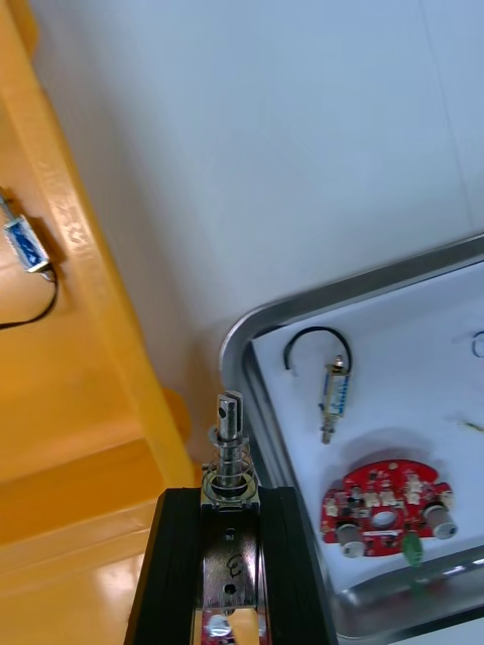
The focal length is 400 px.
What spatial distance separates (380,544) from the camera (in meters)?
0.286

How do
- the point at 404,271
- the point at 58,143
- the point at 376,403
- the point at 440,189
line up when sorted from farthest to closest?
the point at 376,403 → the point at 440,189 → the point at 404,271 → the point at 58,143

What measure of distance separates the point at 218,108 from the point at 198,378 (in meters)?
0.167

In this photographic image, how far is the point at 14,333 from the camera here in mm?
252

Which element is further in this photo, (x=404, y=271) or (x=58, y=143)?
(x=404, y=271)

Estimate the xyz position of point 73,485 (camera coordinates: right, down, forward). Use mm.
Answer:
(-99, 107, 243)

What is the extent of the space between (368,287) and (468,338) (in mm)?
93

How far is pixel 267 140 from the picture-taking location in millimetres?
235

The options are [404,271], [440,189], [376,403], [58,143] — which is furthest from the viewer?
[376,403]

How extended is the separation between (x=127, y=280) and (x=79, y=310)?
1.43 inches

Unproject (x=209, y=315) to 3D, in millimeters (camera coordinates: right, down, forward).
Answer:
(-15, 2, 254)

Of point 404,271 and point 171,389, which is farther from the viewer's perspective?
point 171,389

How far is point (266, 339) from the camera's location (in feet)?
0.833

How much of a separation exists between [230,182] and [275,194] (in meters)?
0.028

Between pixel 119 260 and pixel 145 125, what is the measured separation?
0.081m

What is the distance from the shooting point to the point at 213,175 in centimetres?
23.7

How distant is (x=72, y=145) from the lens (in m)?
0.232

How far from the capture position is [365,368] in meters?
0.262

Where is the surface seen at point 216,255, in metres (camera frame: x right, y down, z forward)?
(-0.010, -0.036, 0.247)

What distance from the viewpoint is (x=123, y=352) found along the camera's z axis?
0.188m

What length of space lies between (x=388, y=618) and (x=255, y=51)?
382 millimetres

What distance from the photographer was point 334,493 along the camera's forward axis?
0.875 feet

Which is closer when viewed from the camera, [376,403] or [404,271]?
[404,271]
